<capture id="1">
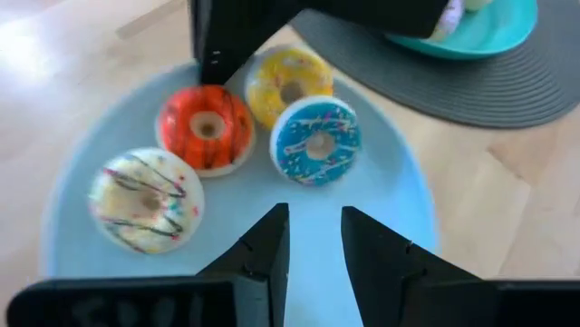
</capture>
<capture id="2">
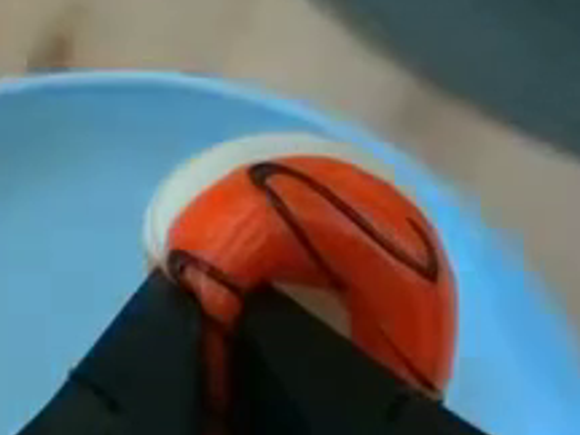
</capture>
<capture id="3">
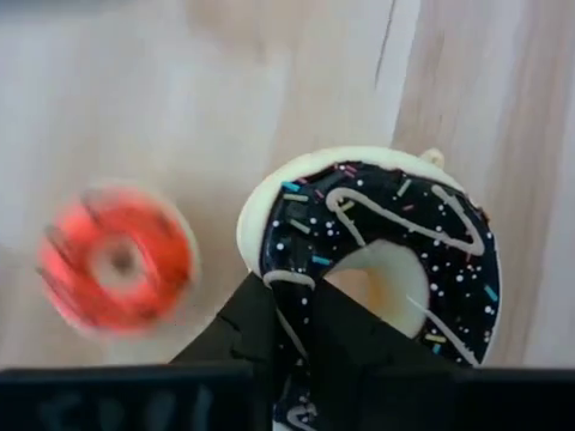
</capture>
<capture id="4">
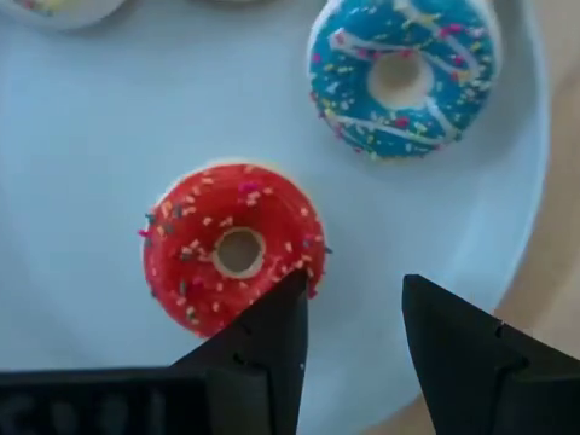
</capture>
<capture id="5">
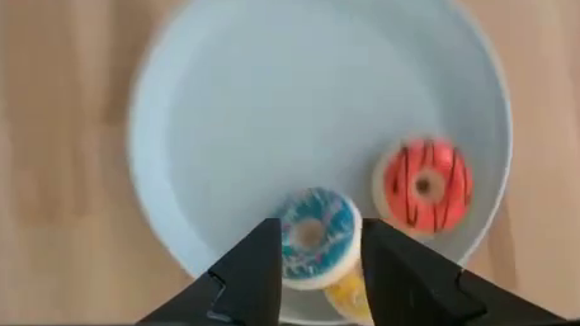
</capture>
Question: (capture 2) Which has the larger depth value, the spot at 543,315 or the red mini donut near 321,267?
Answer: spot at 543,315

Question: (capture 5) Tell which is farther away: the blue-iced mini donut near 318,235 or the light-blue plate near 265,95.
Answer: light-blue plate

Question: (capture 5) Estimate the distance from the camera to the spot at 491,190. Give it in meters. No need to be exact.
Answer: 0.21

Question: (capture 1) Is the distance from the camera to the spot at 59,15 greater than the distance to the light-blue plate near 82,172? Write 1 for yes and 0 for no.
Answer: 1

